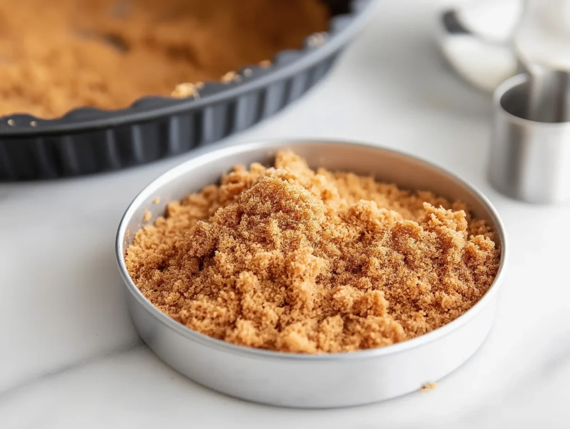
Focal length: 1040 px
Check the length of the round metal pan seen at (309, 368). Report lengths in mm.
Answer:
122
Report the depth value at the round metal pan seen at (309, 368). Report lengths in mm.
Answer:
323
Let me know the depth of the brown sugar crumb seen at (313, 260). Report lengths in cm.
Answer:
35.1
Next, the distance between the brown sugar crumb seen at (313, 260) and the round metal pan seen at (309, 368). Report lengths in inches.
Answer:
1.7
